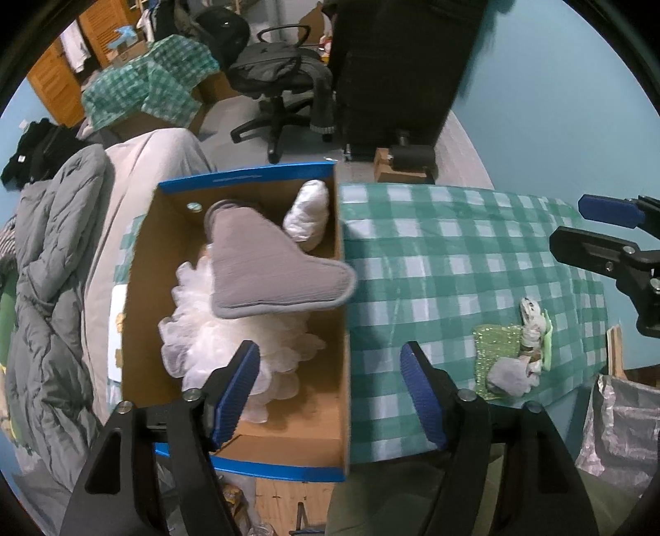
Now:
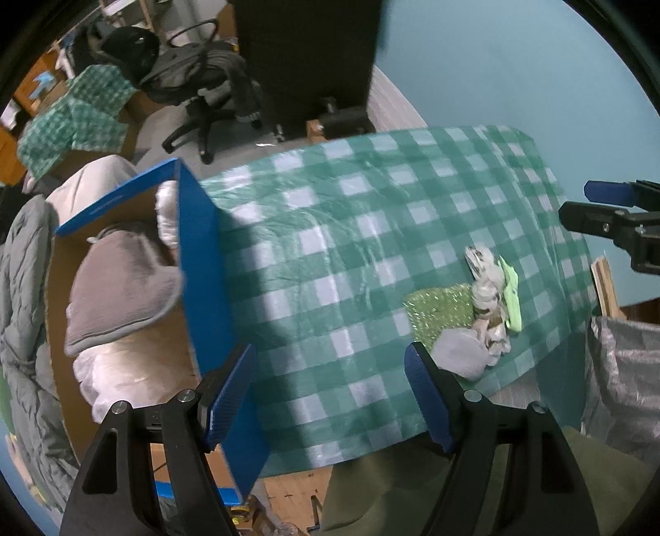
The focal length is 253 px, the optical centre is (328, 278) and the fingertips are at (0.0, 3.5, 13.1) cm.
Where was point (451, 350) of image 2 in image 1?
[502, 374]
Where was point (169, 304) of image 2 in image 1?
[347, 292]
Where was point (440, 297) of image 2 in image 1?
[499, 333]
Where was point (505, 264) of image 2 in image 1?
[547, 316]
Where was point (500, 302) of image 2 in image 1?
[540, 344]
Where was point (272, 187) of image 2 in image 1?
[385, 212]
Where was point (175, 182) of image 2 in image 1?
[324, 184]
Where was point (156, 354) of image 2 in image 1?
[282, 334]
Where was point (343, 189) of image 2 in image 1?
[442, 230]
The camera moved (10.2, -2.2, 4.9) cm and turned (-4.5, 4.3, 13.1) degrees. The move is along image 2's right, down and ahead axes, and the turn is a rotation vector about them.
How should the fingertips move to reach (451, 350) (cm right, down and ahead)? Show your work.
Same point in image 1: (502, 374)
Lens distortion: too large to triangulate
Depth ~ 21.2 cm
Right of the camera ~ 11.6 cm
Down from the camera ~ 6.9 cm
Offset = (right, down, depth) - fingertips = (11.6, 6.9, 21.2) - (0.0, 3.5, 13.1) = (11.6, 3.4, 8.1) cm
Between the fingers? no
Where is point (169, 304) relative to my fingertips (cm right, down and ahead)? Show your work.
Same point in image 1: (347, 292)
Lens distortion: too large to triangulate
Depth ~ 13.8 cm
Right of the camera ~ -10.2 cm
Down from the camera ~ 1.7 cm
Offset = (right, down, depth) - fingertips = (-10.2, 1.7, 13.8) - (0.0, 3.5, 13.1) = (-10.2, -1.8, 0.7) cm
Between the fingers? no
